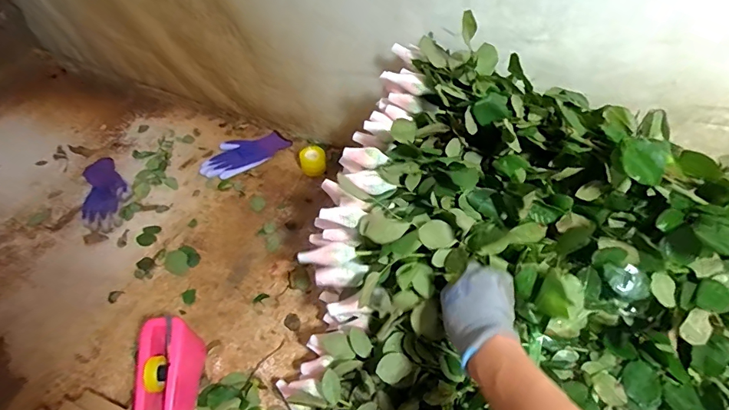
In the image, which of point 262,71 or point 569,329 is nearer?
point 569,329

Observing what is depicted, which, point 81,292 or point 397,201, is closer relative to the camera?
point 397,201

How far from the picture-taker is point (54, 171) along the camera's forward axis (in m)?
1.023

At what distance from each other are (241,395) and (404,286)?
35.0 centimetres

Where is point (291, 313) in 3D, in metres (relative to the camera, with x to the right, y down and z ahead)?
(-0.135, 0.202, 0.807)

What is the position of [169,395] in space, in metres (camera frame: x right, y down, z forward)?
(-0.292, 0.285, 0.648)

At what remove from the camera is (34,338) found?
0.756 meters

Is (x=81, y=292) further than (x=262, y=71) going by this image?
No

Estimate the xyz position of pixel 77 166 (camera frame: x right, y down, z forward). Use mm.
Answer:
(-679, -92, 1026)

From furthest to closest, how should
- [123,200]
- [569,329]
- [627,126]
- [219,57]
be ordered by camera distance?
[219,57] → [123,200] → [627,126] → [569,329]

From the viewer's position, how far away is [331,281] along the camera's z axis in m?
0.612

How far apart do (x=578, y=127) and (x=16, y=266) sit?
1.052 metres

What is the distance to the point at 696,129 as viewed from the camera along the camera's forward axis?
71.5cm

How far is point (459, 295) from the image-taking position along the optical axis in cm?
51.5

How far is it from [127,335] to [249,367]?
22.8cm

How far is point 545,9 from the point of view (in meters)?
0.686

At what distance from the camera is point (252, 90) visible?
106.7 centimetres

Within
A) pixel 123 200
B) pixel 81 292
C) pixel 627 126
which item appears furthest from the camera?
pixel 123 200

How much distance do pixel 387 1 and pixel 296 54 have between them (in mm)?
281

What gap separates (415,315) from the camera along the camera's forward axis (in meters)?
0.582

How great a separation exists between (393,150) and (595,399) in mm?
446

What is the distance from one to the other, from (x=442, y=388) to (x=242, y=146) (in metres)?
0.734

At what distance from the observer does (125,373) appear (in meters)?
0.732
